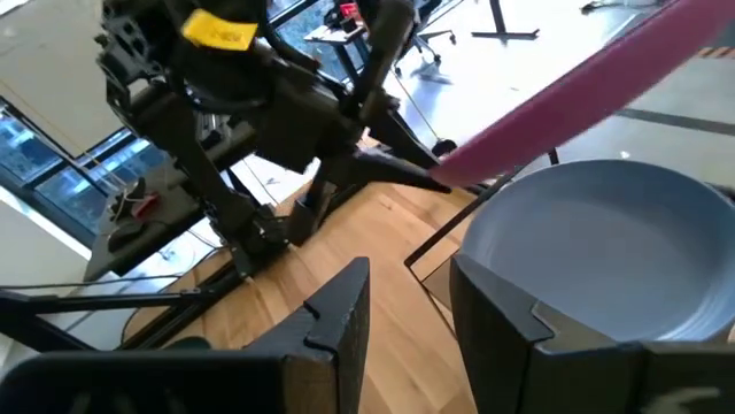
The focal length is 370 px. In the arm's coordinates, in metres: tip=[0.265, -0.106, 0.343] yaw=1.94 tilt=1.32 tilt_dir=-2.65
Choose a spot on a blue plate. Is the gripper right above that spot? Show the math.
Blue plate: pixel (597, 253)
Where the gripper would land: below the picture
Offset right in the picture ≈ 0.101 m
Offset up in the picture ≈ 0.154 m
Picture right, in the arm's axes = (cos(yaw), sin(yaw)) = (cos(1.94), sin(1.94)) = (-0.361, 0.933)
Picture up, in the arm's axes = (-sin(yaw), cos(yaw)) = (-0.933, -0.361)
Move = offset right · picture right + offset up · picture up = 0.101 · (-0.361, 0.933) + 0.154 · (-0.933, -0.361) = (-0.180, 0.039) m
Goal = tip + move = (0.265, -0.106) + (-0.180, 0.039) = (0.085, -0.067) m
Length of the move = √((-0.180)² + 0.039²) = 0.184 m
Lined up (within 0.02 m)? 0.184 ≥ 0.02, so no
